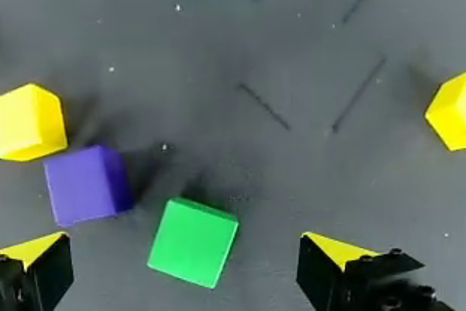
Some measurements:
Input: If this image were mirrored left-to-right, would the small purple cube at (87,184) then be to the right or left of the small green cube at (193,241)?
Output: right
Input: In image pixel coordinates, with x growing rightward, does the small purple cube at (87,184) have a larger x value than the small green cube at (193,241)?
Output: no
